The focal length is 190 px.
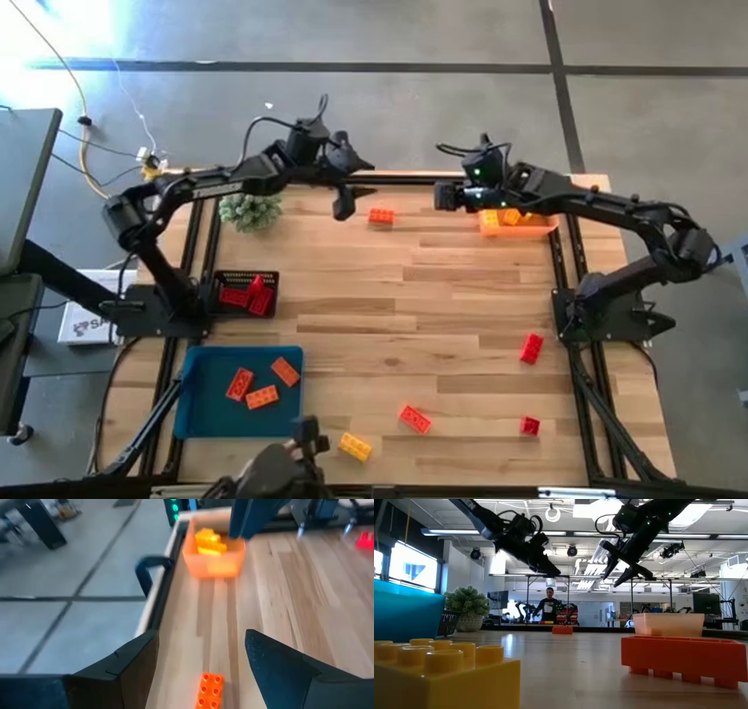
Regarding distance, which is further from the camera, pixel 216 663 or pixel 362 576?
pixel 362 576

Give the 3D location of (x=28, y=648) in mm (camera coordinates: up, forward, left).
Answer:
(-361, 1575, 1344)

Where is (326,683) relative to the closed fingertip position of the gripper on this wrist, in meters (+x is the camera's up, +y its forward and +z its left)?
(-0.003, -0.056, -0.029)

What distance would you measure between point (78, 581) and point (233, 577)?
216.9 cm

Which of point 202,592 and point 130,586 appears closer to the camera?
point 202,592

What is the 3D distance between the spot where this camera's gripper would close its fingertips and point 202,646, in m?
0.21

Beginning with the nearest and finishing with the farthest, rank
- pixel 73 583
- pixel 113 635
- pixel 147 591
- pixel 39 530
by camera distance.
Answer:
pixel 147 591, pixel 113 635, pixel 73 583, pixel 39 530

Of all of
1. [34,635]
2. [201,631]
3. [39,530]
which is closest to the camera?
[201,631]

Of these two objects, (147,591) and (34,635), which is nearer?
(147,591)

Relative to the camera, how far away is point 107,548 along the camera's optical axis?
2.52 meters

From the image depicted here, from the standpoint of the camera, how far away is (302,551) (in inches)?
17.20

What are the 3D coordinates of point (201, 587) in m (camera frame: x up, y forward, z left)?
(0.040, 0.411, -0.030)

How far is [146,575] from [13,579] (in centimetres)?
286.5

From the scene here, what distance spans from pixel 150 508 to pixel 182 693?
11.326 feet

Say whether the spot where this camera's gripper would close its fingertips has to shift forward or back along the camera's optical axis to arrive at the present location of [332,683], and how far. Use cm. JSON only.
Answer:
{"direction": "back", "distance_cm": 5.8}

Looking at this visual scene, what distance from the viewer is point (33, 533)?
324.6 cm

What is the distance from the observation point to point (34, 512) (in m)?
2.43

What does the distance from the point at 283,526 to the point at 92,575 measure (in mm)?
2129

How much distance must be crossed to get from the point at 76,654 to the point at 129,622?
0.45m

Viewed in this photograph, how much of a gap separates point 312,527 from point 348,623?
28.8 centimetres

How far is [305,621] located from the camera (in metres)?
0.32

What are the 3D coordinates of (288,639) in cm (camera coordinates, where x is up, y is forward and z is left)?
(-5.4, 30.1, -16.1)

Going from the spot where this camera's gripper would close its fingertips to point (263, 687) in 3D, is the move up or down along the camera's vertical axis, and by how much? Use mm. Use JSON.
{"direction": "down", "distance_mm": 19}

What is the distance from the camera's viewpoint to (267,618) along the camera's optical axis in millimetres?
333

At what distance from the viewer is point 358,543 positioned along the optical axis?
41.1 centimetres

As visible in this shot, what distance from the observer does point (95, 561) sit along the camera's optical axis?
235.9 centimetres

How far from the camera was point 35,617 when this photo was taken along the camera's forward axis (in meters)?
1.83
